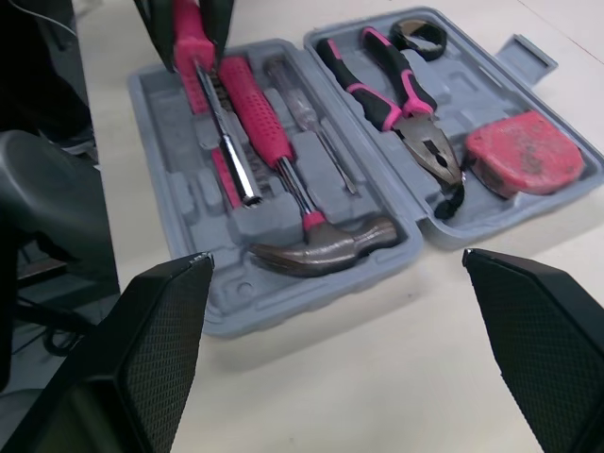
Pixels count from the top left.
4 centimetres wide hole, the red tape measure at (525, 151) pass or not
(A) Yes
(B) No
B
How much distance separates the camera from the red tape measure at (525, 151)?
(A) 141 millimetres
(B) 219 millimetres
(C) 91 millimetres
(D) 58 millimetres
B
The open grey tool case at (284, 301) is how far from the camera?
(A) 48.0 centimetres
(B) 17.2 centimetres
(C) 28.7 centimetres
B
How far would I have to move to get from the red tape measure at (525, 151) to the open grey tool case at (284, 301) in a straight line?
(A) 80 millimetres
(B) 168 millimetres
B
